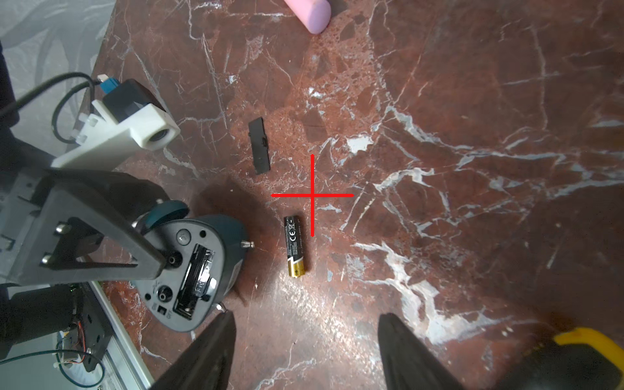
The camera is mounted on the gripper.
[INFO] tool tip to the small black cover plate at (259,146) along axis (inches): 6.5
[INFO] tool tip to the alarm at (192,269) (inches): 4.7
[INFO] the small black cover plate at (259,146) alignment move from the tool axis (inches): 1.9 to the left, then 1.1 up
